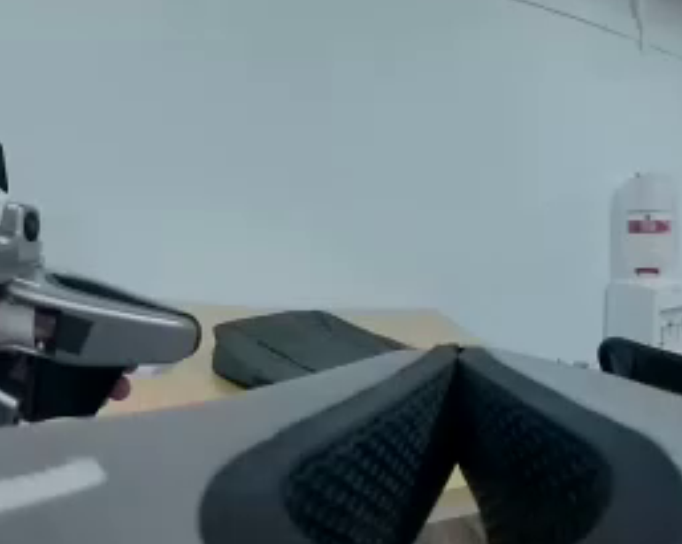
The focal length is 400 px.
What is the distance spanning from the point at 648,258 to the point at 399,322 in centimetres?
105.5

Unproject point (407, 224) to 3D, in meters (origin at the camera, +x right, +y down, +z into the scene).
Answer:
(0.226, -0.161, 1.386)

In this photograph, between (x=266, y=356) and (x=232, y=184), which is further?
(x=232, y=184)

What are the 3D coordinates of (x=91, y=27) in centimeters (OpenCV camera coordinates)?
(-91.9, -75.7, 118.6)

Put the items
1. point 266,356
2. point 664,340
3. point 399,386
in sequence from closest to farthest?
1. point 399,386
2. point 266,356
3. point 664,340

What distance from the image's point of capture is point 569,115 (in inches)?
54.65

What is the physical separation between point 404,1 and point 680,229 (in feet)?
4.91

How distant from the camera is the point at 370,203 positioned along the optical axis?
1363mm

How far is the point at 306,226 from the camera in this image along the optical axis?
1.36m

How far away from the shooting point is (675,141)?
1.47 metres

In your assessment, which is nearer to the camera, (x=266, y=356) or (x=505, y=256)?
(x=266, y=356)

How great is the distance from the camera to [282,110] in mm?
1290

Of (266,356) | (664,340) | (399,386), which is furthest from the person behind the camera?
(664,340)

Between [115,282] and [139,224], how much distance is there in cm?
20.5

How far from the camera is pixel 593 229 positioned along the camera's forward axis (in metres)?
1.48

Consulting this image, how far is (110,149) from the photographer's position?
1.26 meters

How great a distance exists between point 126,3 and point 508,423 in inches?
64.70

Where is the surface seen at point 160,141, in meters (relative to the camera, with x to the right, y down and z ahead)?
(-0.603, -0.389, 1.273)

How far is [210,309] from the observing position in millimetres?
1284

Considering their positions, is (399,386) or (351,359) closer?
(399,386)

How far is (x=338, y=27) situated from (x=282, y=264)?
0.84 metres

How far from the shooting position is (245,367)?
70.8cm

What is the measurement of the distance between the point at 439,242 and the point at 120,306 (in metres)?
1.28
